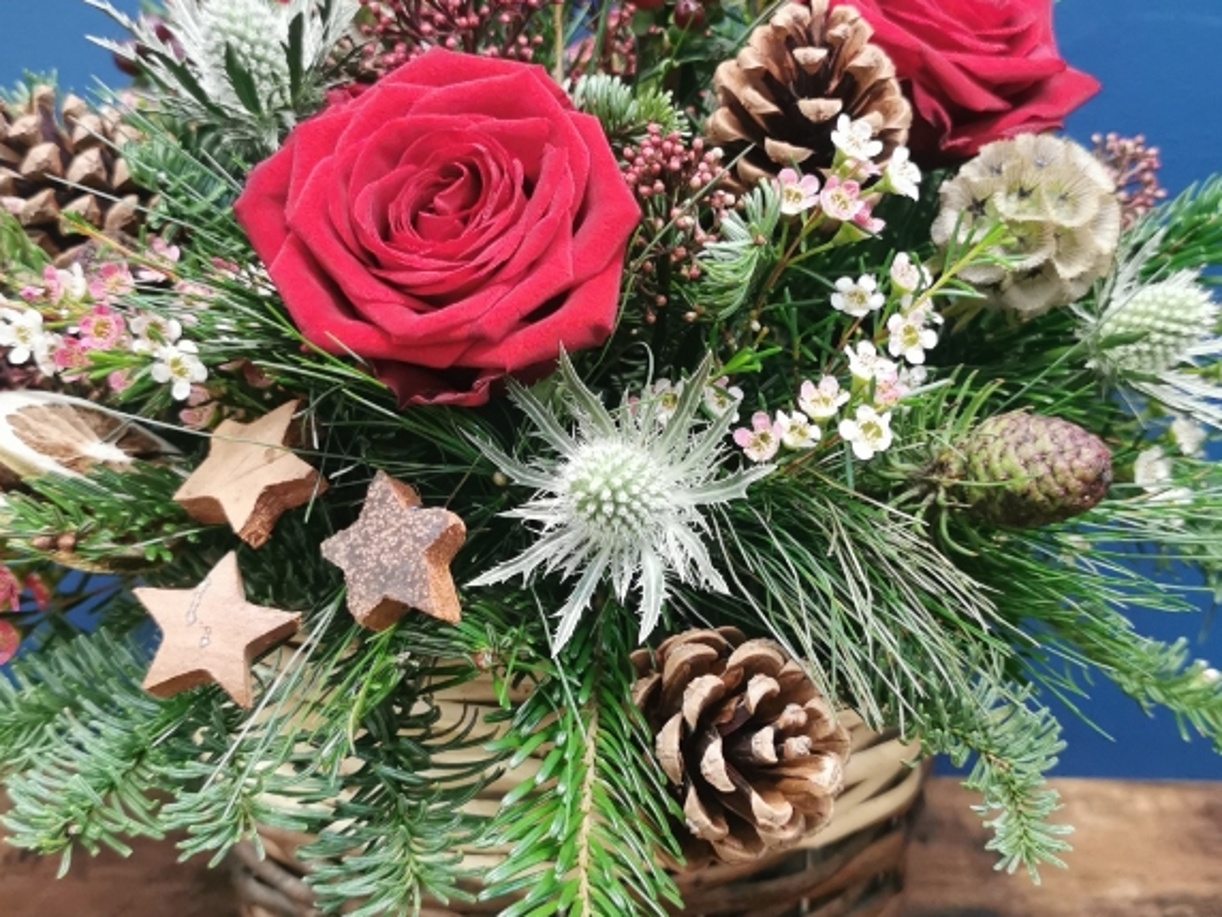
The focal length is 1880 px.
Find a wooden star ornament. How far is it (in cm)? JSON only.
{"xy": [212, 633], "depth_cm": 37.8}
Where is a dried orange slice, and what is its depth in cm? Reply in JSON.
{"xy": [58, 434], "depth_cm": 42.9}
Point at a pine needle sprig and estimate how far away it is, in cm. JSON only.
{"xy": [584, 817], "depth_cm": 37.6}
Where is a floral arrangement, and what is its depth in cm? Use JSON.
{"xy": [573, 392], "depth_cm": 39.6}
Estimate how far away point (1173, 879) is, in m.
0.618
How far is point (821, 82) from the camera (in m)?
0.424
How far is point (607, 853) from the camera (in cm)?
37.5
